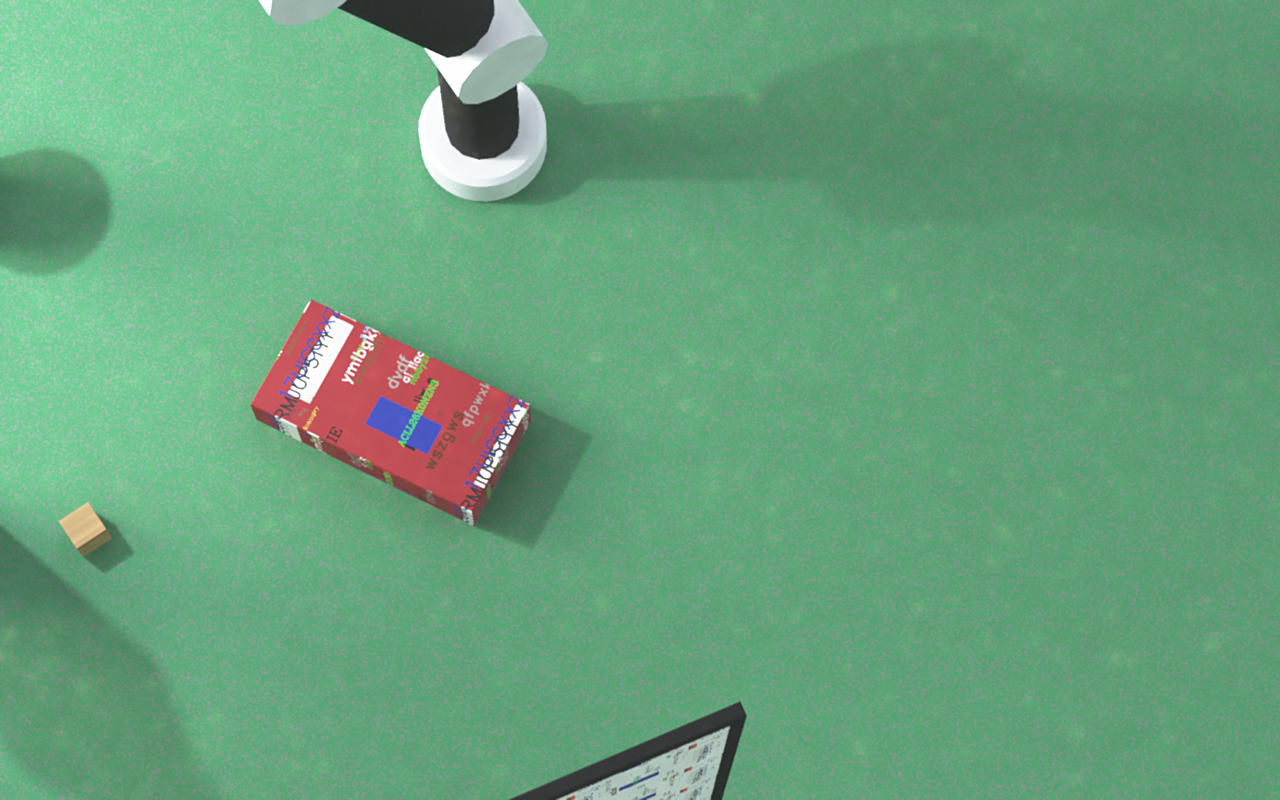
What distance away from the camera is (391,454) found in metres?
1.745

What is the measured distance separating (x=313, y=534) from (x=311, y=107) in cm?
31.8

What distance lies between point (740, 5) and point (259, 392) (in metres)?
0.458

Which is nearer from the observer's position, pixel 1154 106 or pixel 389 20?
pixel 389 20

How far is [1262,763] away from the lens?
172.7 cm

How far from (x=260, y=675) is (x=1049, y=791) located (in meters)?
0.532

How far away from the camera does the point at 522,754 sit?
67.71 inches

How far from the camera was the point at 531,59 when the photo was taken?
167.6 centimetres

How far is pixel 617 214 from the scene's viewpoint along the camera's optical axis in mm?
1841

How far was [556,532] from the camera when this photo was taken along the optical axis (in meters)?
1.767

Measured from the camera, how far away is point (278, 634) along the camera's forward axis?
1742mm

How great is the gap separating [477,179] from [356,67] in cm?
14.1

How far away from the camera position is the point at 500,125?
1.770 metres

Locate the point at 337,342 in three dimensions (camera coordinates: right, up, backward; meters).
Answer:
(-0.207, 0.039, -1.769)

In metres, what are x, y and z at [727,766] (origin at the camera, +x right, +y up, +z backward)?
(0.048, -0.200, -1.409)

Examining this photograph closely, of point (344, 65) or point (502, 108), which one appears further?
point (344, 65)

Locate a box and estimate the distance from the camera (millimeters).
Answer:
(392, 412), 1754 millimeters

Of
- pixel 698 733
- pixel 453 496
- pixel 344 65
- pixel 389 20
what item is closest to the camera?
pixel 698 733
